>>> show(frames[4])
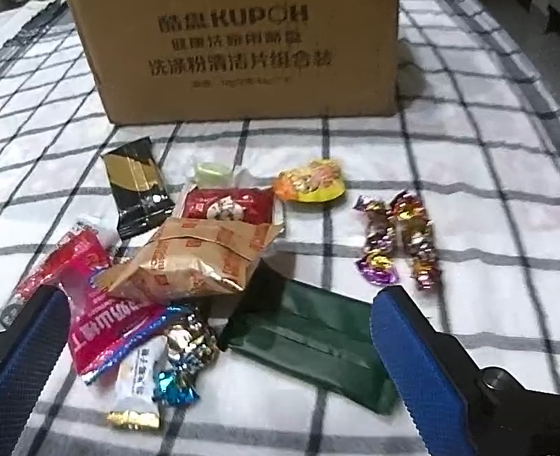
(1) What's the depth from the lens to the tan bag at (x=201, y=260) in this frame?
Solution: 18.3 cm
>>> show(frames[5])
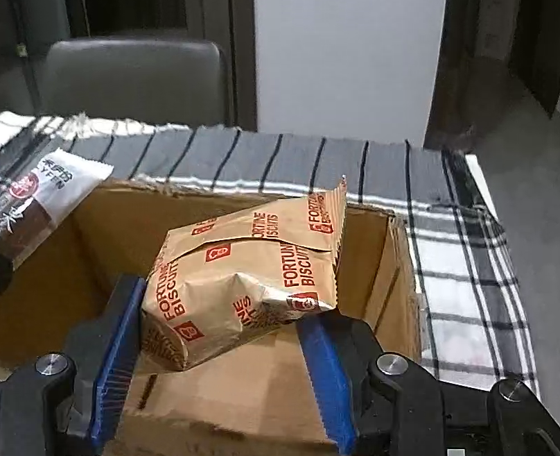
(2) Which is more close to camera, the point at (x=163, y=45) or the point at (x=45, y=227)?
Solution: the point at (x=45, y=227)
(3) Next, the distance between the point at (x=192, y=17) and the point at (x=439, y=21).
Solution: 93.8 cm
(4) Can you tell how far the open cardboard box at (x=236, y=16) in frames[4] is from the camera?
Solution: 25.7 cm
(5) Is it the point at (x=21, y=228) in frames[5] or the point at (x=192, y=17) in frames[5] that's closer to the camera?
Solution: the point at (x=21, y=228) in frames[5]
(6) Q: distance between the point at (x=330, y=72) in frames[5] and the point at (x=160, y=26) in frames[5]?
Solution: 240.9 cm
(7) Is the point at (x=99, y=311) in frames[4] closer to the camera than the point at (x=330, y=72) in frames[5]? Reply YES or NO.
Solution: YES
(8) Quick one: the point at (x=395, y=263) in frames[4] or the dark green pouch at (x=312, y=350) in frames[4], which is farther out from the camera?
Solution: the point at (x=395, y=263) in frames[4]
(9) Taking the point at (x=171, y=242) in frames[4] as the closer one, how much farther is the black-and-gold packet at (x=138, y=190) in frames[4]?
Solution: 7.1 cm
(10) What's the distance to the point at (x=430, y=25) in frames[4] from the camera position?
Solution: 43.2 cm
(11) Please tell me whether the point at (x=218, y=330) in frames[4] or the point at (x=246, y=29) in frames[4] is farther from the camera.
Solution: the point at (x=246, y=29) in frames[4]
